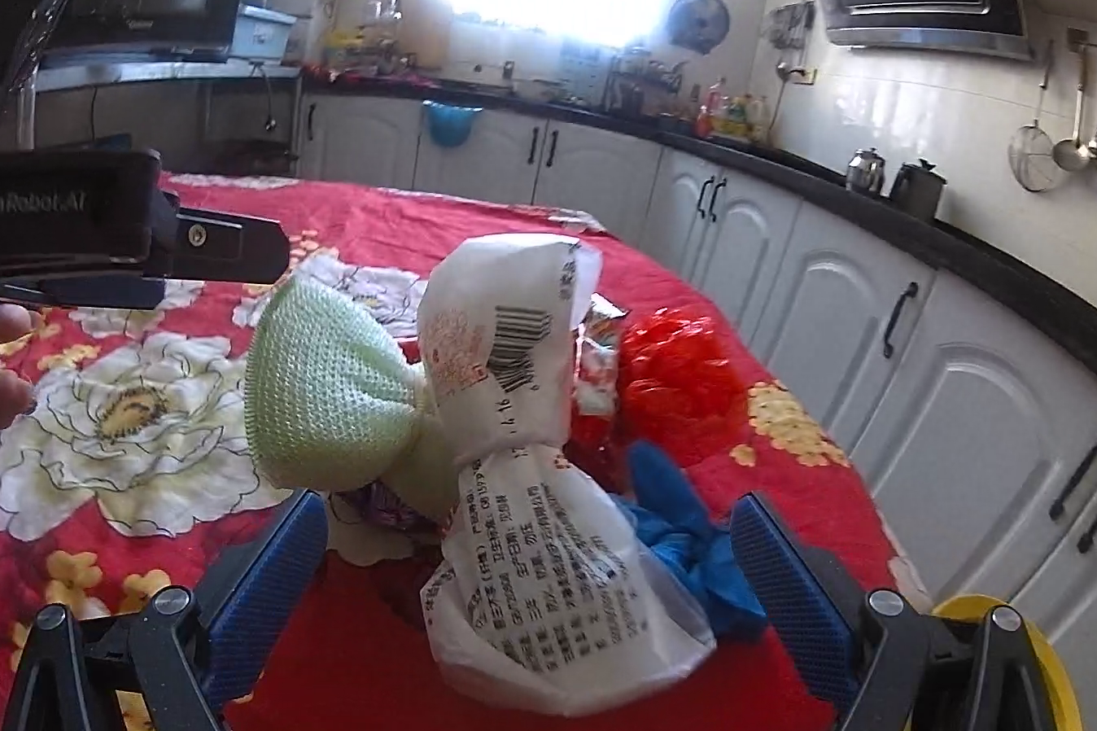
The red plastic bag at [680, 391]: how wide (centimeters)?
4.9
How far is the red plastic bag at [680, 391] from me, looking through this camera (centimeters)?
19.1
